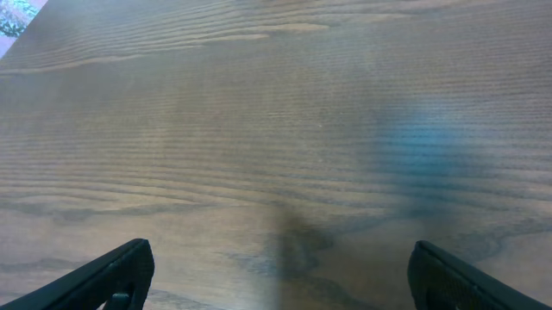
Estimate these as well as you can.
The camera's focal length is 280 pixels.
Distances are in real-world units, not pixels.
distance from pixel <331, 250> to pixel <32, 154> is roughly 34 cm
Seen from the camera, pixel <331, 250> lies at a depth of 18 cm.
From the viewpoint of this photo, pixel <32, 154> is 30 cm away.
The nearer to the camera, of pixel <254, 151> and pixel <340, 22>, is pixel <254, 151>.
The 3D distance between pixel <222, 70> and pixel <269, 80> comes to 6 cm.
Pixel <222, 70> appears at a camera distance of 28 cm.
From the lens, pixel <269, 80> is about 26 cm away.
